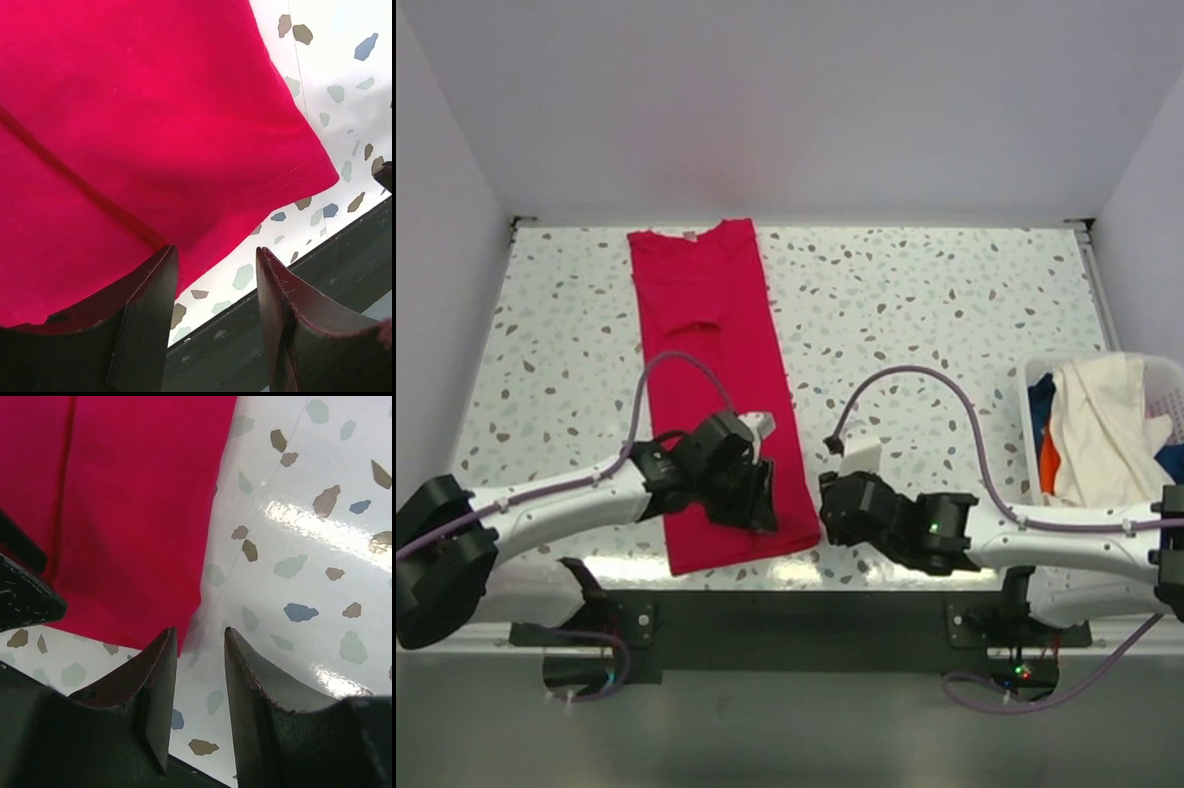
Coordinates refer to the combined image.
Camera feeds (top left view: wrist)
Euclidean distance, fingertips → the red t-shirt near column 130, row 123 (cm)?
about 6.8cm
